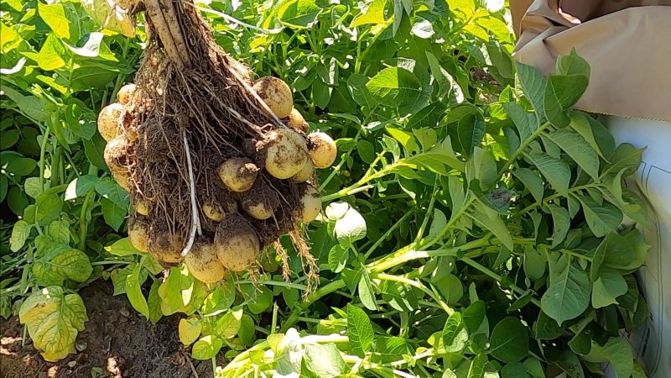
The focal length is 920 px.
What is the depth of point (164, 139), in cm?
90.3
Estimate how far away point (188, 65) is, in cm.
91.4
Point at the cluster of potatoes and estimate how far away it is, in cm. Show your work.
Position in the image: (234, 175)
Opposite edges: (132, 216), (336, 154)
Apparent span = √((336 - 132)² + (216 - 154)²) = 213 px
True span ≈ 21.6 cm
Depth = focal length × true span / apparent span = 920 × 21.6 / 213 = 93.3 cm
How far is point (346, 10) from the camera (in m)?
1.155
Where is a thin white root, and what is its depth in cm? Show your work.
Position in the image: (193, 201)
Opposite edges: (183, 130), (189, 249)
Apparent span = √((189 - 183)² + (249 - 130)²) = 119 px
True span ≈ 11.8 cm
Depth = focal length × true span / apparent span = 920 × 11.8 / 119 = 91.2 cm
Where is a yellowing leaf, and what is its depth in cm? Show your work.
Position in the image: (54, 321)
Opposite edges: (49, 287), (59, 359)
Apparent span = √((59 - 49)² + (359 - 287)²) = 73 px
True span ≈ 9.1 cm
Depth = focal length × true span / apparent span = 920 × 9.1 / 73 = 114.7 cm
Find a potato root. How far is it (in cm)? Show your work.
Position in the image: (236, 244)
Opposite edges: (231, 216), (242, 270)
Apparent span = √((242 - 231)² + (270 - 216)²) = 55 px
True span ≈ 5.5 cm
Depth = focal length × true span / apparent span = 920 × 5.5 / 55 = 92.0 cm
